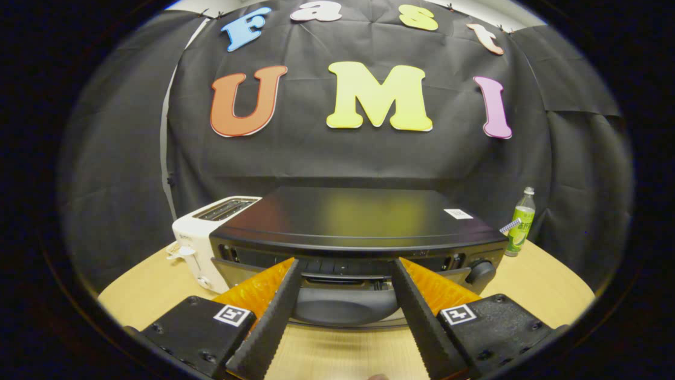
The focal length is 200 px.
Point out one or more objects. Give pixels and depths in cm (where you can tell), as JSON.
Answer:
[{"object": "table", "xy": [536, 278]}, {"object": "knob", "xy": [479, 270], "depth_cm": 14.6}, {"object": "door", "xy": [343, 302], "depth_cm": 11.5}, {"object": "toaster oven", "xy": [355, 223], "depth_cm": 20.7}, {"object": "white toaster", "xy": [201, 244], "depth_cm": 23.2}, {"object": "green bottle", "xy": [521, 230]}]

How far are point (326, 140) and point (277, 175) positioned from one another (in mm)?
199

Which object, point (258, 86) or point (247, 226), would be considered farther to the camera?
point (258, 86)

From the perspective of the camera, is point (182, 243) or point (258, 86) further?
point (258, 86)

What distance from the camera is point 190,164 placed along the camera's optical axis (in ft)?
2.08

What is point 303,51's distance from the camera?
57.2 centimetres

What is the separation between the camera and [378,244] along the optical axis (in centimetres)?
16.2

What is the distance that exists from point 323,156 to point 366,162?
0.13 meters

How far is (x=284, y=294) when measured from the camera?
0.329ft

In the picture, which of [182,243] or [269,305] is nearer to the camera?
[269,305]

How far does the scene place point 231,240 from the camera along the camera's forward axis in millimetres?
165

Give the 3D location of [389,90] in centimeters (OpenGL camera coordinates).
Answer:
(16.7, 38.3, -56.8)

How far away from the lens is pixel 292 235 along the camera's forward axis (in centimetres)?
17.8

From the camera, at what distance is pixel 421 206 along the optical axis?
26.6 cm

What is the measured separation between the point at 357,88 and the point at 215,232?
0.62 m

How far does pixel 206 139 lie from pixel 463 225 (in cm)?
81.9

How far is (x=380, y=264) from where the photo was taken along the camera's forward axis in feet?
0.51

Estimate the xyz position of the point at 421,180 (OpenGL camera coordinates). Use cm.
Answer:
(25.8, 3.7, -57.3)
